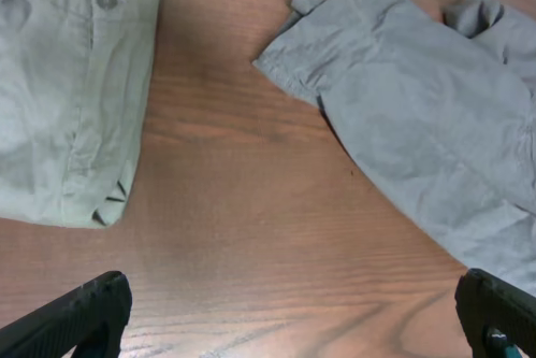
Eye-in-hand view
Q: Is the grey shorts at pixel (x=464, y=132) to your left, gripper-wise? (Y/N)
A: N
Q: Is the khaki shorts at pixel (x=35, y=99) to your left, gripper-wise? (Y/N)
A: Y
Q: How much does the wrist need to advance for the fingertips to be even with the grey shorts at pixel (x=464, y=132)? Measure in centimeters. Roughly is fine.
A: 35 cm
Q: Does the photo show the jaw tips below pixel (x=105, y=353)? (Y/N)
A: N
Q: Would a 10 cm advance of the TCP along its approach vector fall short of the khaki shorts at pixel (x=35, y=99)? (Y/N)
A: Y
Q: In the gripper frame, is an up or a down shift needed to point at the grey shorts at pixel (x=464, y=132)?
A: down
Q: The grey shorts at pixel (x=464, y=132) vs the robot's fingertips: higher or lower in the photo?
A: higher
